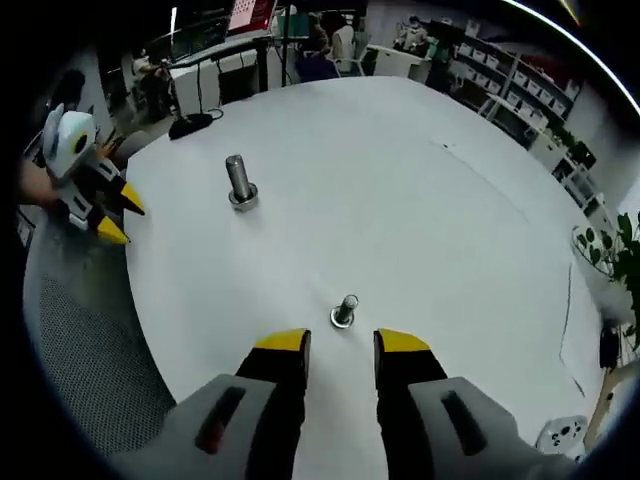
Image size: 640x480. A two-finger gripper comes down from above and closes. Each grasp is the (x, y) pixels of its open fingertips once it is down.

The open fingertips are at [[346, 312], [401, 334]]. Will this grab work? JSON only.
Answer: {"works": false, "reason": "finger_hits_object"}

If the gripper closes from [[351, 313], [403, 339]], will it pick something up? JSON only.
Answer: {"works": false, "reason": "finger_hits_object"}

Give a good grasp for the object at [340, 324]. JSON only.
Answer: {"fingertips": [[336, 343], [354, 281]]}

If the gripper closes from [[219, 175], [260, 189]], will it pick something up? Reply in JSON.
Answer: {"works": true}

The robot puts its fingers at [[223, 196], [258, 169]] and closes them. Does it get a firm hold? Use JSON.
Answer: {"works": true}

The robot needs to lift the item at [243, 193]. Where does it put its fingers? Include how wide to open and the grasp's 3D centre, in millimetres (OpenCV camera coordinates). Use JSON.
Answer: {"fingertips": [[217, 195], [262, 169]], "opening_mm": 60, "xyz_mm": [-102, -64, 214]}

